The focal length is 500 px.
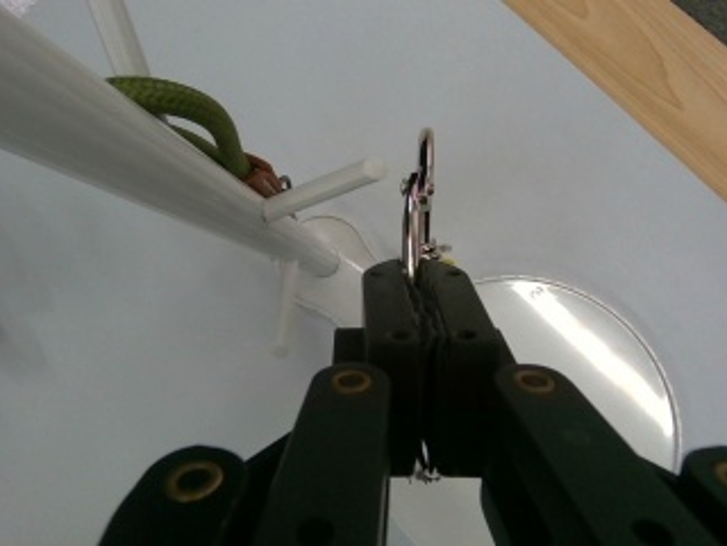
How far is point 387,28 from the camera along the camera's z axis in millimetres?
318

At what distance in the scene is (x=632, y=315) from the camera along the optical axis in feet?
0.907

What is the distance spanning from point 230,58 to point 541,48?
0.663ft

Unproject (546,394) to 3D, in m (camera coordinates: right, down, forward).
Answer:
(0.026, 0.017, 0.069)

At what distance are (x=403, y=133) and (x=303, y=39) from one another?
9.5 centimetres

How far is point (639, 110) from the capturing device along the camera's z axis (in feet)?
1.009

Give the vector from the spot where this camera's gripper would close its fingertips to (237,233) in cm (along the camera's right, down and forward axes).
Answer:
(-5.2, -2.0, 5.4)

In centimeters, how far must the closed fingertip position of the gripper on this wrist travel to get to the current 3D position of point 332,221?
19.7

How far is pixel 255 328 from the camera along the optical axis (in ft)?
1.024

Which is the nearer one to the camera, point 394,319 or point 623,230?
point 394,319

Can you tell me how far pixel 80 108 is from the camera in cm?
8.2

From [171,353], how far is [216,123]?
0.228m

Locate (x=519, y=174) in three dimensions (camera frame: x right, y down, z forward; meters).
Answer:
(0.094, -0.059, 0.295)

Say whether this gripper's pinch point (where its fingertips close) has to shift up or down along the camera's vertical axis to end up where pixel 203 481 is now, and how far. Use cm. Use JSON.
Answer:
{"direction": "down", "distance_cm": 1.7}

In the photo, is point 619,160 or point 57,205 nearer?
point 619,160

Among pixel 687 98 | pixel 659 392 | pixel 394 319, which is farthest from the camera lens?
pixel 687 98

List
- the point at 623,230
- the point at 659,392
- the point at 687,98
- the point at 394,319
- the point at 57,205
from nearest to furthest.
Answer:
the point at 394,319 < the point at 659,392 < the point at 623,230 < the point at 687,98 < the point at 57,205

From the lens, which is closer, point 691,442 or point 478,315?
point 478,315

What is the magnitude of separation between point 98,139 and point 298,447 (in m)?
0.067

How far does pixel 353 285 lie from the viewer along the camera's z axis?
294 millimetres

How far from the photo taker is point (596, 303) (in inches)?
10.62

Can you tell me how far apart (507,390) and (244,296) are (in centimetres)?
26.4

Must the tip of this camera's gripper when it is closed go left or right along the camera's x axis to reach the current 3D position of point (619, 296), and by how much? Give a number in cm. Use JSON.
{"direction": "right", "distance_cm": 13.6}

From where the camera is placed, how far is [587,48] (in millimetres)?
318

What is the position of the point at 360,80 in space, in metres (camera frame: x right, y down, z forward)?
(-0.002, -0.123, 0.317)

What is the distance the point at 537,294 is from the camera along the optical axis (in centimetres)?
27.6

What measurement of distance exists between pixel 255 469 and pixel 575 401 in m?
0.043
